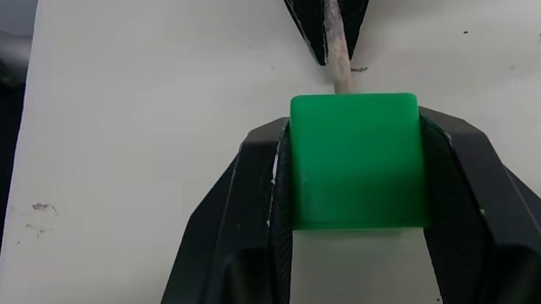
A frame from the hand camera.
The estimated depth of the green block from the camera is 8.1 cm.
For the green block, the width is 2.6 cm.
